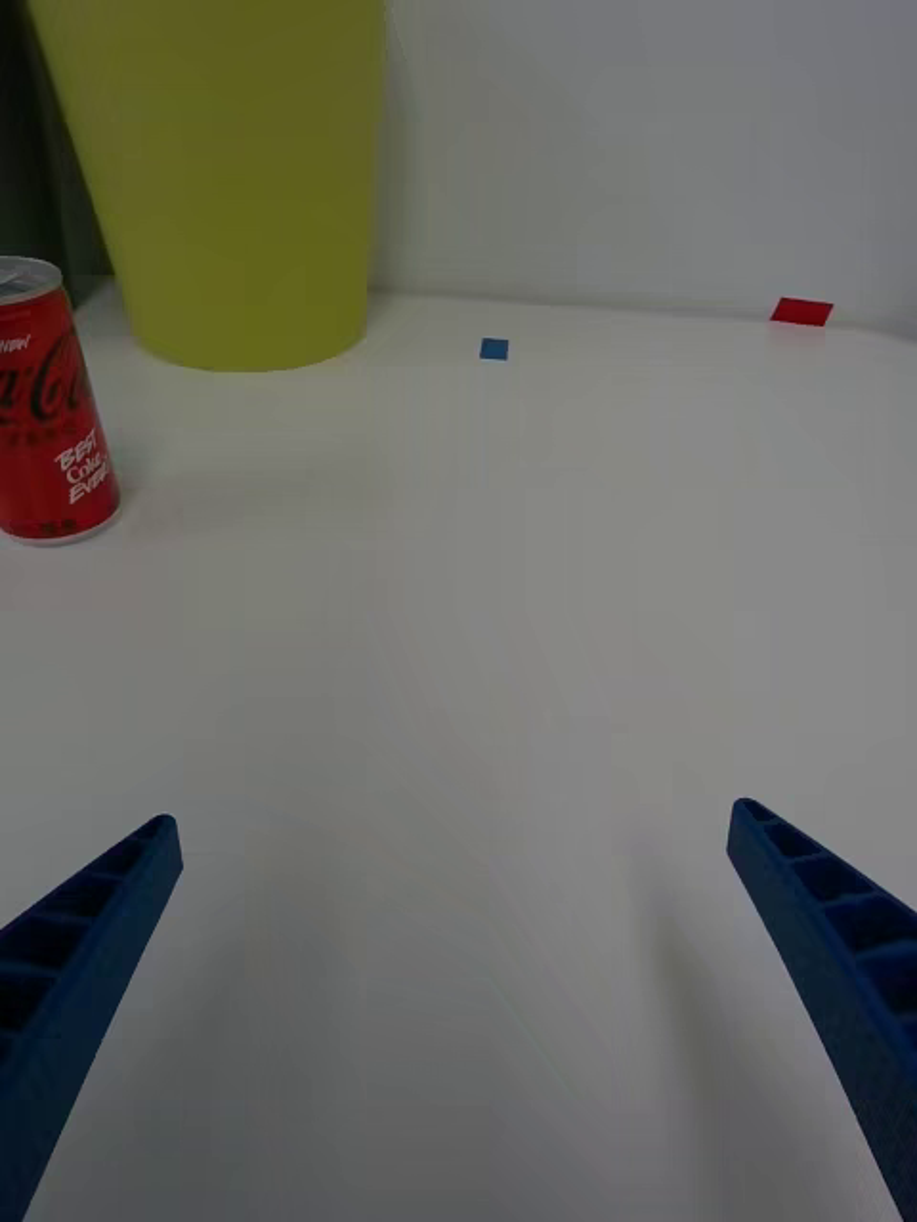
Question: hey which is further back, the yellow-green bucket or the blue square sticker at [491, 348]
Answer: the blue square sticker

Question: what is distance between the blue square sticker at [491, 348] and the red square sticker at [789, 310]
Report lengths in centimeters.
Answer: 27.3 cm

